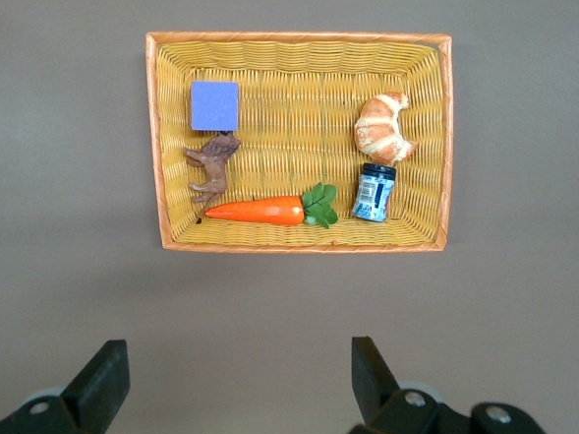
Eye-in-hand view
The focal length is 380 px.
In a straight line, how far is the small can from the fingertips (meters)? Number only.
0.404
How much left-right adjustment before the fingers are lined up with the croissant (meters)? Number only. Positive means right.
+0.163
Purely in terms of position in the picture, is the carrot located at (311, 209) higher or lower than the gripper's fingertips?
higher
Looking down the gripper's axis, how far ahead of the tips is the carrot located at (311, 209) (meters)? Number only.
0.381
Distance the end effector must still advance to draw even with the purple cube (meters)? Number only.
0.341
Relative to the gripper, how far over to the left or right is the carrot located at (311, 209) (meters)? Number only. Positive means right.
+0.077
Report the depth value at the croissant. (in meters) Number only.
0.513
